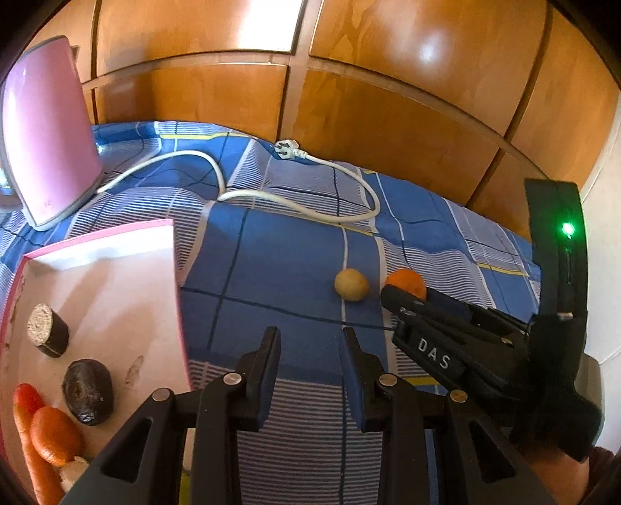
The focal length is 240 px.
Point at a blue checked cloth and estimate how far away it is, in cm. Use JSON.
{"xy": [255, 265], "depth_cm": 19.4}
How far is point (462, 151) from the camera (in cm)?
31.6
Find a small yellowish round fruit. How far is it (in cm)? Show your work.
Position in the image: (350, 282)
Opposite edges: (339, 272), (363, 297)
Size in the image = sqrt((363 - 339)**2 + (297 - 272)**2) = 35 px
Actual size ~ 2.8 cm
Depth = focal length * actual size / size in the image = 240 * 2.8 / 35 = 19.2 cm
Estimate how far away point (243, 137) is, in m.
0.298
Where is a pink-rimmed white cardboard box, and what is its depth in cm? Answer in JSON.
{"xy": [111, 282], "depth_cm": 14.6}
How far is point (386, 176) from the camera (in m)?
0.345
